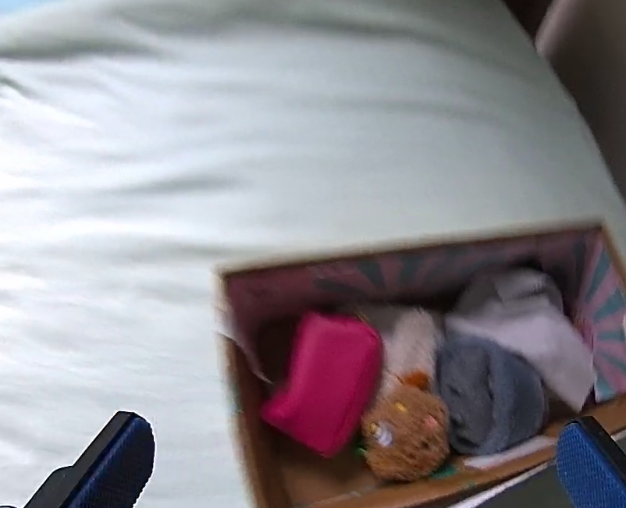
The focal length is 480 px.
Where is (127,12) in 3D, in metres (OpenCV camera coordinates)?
(-0.240, -0.307, 0.525)

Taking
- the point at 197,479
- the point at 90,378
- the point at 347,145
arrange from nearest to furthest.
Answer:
the point at 197,479 → the point at 90,378 → the point at 347,145

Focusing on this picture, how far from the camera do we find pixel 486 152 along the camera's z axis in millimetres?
504

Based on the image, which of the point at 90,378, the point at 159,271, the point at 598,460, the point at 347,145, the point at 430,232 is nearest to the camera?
the point at 598,460

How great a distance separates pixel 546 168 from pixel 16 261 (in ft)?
1.898

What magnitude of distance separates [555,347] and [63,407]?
0.409m

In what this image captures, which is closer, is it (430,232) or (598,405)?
(598,405)

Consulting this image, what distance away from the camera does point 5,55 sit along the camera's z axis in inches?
19.85

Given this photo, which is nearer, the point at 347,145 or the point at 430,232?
the point at 430,232

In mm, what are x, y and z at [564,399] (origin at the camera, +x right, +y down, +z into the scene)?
(199, 115, 332)

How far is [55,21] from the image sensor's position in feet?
1.673

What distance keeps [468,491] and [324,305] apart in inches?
7.09

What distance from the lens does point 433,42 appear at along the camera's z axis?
0.574m

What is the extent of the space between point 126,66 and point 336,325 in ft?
1.368

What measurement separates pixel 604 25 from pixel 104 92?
2.501 ft

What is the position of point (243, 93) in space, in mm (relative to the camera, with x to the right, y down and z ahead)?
(-79, -179, 513)

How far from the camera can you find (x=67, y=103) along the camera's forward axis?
501 millimetres

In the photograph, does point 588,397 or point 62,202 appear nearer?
point 588,397

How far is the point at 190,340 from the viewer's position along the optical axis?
39.3cm

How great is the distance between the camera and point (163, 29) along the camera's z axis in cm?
53.6

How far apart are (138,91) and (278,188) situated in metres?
0.215

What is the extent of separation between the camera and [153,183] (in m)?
0.456

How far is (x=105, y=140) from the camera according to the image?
1.568 feet
